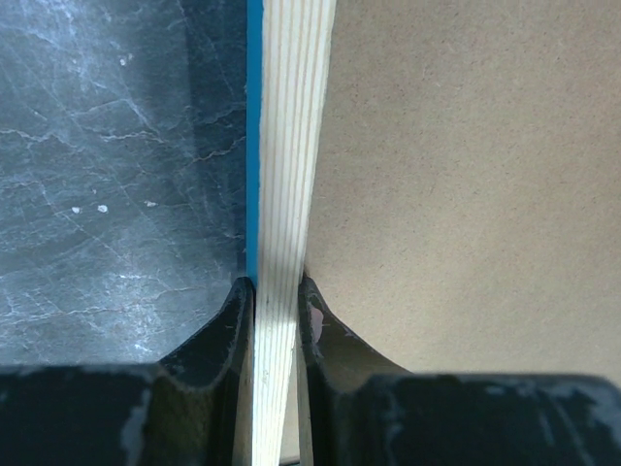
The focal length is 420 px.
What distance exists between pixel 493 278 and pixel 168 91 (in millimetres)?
144

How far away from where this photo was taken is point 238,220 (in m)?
0.136

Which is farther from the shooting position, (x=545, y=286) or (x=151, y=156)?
(x=545, y=286)

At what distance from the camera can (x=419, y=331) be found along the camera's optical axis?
19.0cm

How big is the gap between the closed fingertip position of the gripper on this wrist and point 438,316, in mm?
78

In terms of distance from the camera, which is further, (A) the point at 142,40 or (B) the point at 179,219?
(B) the point at 179,219

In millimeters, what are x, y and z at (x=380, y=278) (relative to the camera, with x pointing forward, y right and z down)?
(160, 26, 17)

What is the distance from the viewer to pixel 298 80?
0.319 ft

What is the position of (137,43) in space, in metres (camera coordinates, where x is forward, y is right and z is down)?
(0.094, -0.040, -0.044)

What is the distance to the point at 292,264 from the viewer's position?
128mm

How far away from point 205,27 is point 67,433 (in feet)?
0.300

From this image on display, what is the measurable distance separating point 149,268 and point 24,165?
0.050 meters

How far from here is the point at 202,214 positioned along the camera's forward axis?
5.12 inches

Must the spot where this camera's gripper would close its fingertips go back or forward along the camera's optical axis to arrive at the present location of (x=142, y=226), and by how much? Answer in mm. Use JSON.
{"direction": "back", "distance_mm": 22}

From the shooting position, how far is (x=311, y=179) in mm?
113

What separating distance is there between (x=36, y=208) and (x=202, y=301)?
65mm

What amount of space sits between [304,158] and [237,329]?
46 millimetres

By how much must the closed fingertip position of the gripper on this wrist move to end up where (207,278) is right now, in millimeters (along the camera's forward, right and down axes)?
(0, -25, -3)

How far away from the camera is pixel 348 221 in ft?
0.455

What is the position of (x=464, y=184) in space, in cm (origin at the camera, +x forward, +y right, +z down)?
(14.0, 5.0, -1.6)

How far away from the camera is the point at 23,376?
0.032m

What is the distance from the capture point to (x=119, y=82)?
98 millimetres

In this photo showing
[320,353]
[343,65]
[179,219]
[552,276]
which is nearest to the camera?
[320,353]

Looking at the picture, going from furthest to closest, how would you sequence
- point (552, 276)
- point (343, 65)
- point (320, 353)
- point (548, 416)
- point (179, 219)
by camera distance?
point (552, 276), point (179, 219), point (343, 65), point (320, 353), point (548, 416)

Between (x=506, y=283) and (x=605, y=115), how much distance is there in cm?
7.5

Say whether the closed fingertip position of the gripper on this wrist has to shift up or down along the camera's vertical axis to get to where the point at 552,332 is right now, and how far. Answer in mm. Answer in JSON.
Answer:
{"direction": "down", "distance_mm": 32}

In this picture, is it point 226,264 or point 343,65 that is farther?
point 226,264
